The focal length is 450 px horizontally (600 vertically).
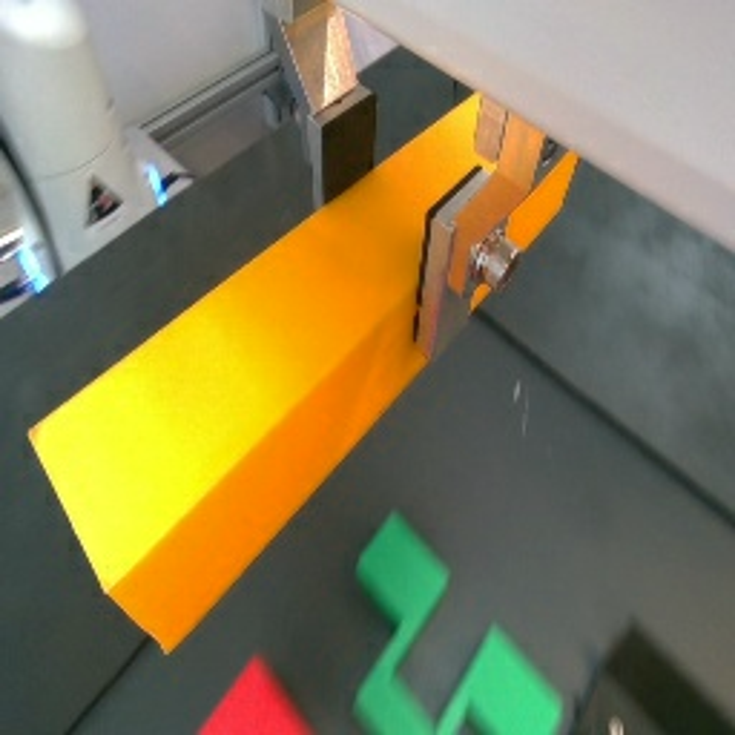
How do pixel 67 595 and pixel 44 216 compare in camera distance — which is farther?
pixel 44 216

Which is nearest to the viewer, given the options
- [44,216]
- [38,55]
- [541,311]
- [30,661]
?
[30,661]

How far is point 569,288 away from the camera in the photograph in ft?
1.553

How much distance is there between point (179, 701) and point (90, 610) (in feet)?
0.278

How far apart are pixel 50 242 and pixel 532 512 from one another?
48.1cm

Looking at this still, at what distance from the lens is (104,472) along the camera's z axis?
0.338ft

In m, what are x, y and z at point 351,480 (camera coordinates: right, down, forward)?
(-0.007, 0.079, 0.428)

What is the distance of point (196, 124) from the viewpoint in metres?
0.766

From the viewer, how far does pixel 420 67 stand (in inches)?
21.19

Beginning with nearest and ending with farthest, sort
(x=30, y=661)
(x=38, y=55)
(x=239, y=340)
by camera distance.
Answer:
(x=239, y=340) → (x=30, y=661) → (x=38, y=55)

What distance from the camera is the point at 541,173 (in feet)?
0.364

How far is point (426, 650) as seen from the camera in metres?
0.359

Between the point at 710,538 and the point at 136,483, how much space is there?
19.21 inches

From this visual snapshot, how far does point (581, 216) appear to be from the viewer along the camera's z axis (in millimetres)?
466

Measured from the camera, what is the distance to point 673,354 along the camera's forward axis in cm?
43.1

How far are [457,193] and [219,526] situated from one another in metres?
0.092

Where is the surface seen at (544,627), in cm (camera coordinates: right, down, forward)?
(15.3, 15.9, 36.8)

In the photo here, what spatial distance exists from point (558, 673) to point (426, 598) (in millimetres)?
115

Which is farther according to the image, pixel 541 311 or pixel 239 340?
pixel 541 311

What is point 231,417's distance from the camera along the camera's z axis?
11.2 cm

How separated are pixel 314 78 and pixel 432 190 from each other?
52mm

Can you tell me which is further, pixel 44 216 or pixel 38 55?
pixel 44 216

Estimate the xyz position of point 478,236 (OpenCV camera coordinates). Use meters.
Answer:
(0.032, -0.027, 0.120)
